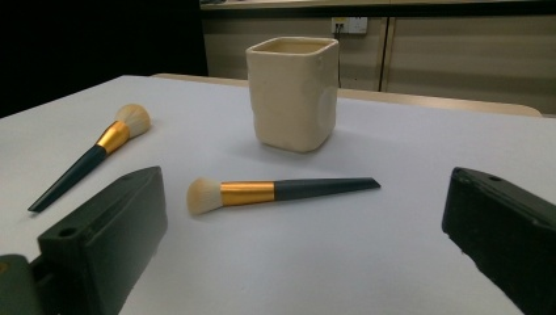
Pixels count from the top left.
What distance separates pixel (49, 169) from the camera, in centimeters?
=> 33 centimeters.
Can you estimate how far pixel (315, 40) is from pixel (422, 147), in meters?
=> 0.17 meters.
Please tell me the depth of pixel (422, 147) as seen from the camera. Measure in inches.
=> 12 inches.
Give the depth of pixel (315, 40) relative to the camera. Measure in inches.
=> 13 inches.
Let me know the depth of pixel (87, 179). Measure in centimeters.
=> 30 centimeters.
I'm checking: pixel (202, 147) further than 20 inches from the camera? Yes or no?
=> No.
